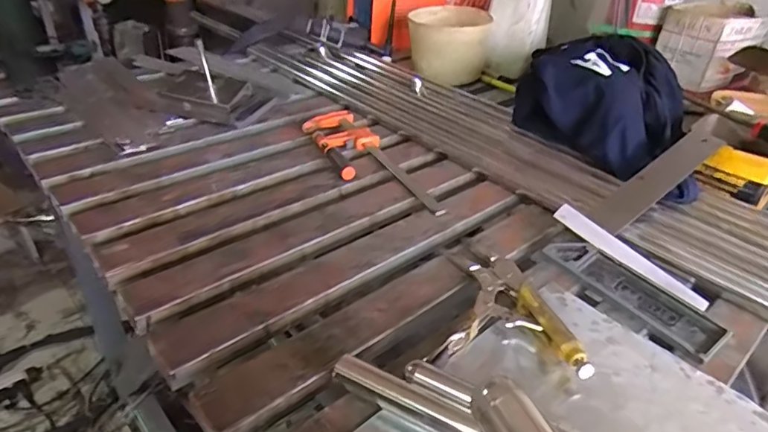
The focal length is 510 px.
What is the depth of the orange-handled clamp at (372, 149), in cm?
72.2
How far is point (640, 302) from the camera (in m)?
0.512
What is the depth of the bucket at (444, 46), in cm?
103.3
